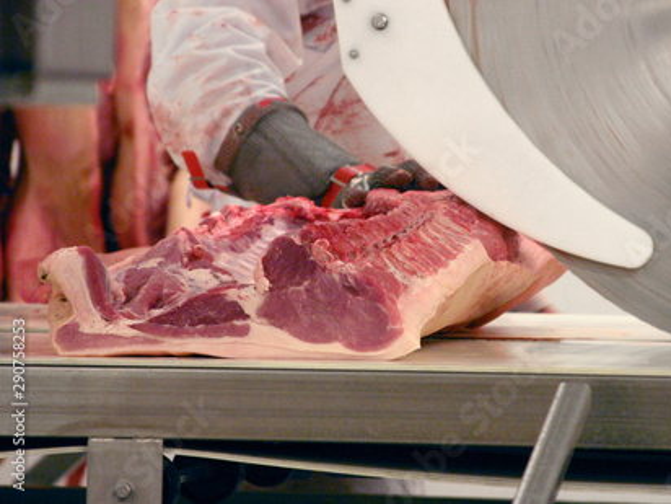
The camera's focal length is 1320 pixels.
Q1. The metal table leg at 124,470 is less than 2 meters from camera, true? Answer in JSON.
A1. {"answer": true}

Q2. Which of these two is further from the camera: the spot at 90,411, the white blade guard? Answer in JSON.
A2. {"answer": "white blade guard"}

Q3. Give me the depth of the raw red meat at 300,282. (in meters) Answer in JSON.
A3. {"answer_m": 1.31}

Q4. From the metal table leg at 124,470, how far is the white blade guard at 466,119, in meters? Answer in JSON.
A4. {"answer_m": 0.48}

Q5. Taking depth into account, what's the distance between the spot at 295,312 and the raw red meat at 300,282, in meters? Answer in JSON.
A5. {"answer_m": 0.04}

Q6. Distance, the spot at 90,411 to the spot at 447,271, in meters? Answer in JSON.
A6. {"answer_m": 0.40}

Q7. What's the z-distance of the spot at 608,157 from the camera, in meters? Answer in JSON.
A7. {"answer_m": 1.33}

